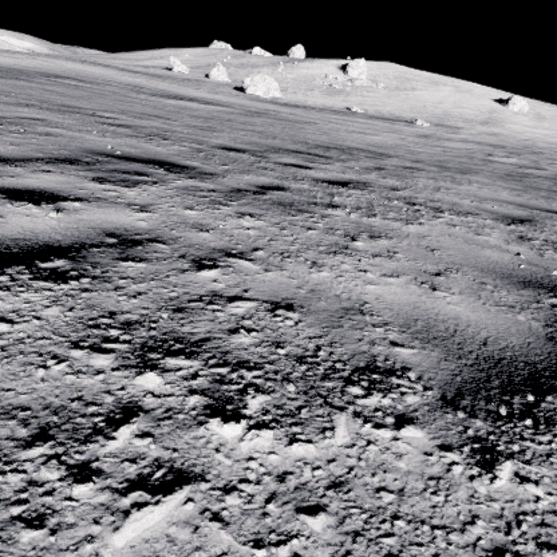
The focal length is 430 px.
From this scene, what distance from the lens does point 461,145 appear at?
22.7 meters

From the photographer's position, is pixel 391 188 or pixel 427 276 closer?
pixel 427 276

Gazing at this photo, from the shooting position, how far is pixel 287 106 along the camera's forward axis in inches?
1299

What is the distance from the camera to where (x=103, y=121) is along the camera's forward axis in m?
7.16

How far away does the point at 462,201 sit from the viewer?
582cm

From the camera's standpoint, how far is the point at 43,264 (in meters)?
1.92

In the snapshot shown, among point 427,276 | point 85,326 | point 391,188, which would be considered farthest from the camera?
point 391,188

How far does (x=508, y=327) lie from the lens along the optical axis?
2.21 m

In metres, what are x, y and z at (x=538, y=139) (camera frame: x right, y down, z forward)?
(27.39, -14.76, 44.10)

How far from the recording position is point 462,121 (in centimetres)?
4963

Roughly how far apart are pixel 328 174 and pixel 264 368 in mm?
4861

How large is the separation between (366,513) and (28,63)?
98.4 feet

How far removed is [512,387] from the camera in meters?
1.70

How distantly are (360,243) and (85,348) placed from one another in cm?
213

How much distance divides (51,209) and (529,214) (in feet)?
18.8

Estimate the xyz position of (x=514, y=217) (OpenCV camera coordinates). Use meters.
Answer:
(2.93, -0.79, 5.33)

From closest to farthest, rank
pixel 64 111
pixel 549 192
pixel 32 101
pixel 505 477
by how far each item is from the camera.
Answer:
pixel 505 477, pixel 64 111, pixel 32 101, pixel 549 192

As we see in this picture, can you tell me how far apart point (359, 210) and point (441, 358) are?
249 centimetres

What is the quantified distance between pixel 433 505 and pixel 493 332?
3.97 ft

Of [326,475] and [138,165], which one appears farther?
[138,165]

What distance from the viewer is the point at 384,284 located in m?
2.44

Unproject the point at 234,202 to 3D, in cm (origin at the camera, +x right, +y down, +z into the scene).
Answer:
(-37, -65, 352)

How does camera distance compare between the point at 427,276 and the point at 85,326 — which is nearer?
the point at 85,326
